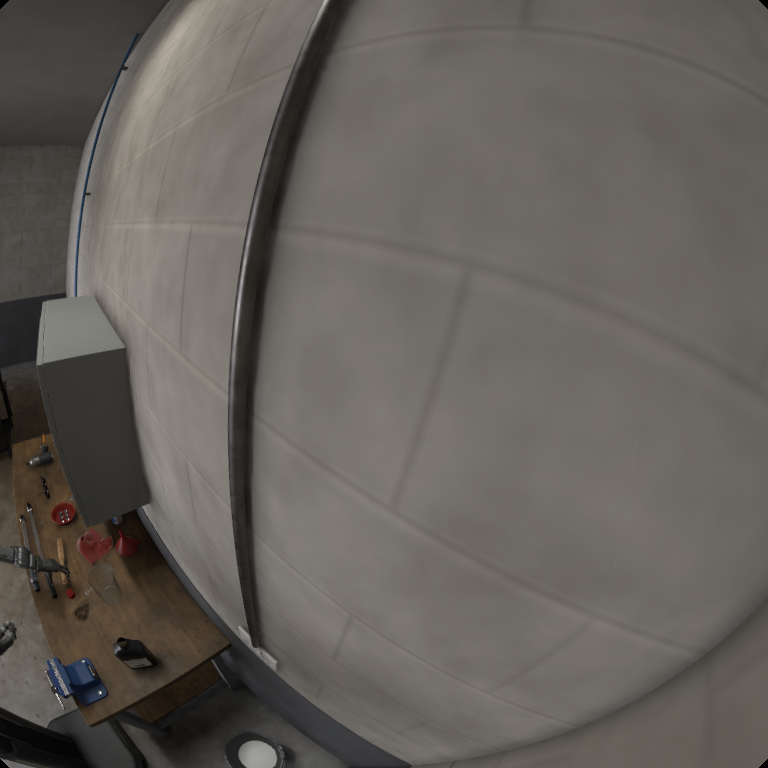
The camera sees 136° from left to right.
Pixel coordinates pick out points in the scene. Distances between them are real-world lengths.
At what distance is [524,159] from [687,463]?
20.9cm

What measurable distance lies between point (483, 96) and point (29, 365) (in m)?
6.617

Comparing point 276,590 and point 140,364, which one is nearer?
point 276,590

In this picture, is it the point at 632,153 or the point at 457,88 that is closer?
the point at 632,153

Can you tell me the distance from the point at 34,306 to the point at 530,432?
6558 mm

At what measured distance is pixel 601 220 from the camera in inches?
5.35

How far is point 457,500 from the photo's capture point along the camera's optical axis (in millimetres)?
222

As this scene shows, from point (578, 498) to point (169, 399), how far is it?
615mm

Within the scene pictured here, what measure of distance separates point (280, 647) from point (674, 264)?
0.863 metres

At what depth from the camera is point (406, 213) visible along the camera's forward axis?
20.0 centimetres

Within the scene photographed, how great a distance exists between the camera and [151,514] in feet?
3.036

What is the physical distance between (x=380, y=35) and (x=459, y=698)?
28.79 inches

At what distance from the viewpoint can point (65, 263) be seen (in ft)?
10.471

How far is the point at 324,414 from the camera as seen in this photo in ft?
0.911

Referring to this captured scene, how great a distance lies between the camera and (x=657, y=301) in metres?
0.128

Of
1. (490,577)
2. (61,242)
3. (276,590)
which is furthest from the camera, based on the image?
(61,242)

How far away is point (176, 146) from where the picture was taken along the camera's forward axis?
1.251 feet

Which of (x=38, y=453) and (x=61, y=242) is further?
(x=61, y=242)

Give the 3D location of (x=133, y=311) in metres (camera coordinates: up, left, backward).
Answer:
(0.168, 0.580, -0.579)

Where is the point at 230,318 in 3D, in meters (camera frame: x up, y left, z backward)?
(0.075, 0.175, -0.335)

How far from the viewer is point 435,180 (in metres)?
0.183

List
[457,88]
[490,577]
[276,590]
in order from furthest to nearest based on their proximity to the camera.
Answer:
[276,590]
[490,577]
[457,88]

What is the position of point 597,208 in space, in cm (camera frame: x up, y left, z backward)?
(9.9, -12.0, -13.5)
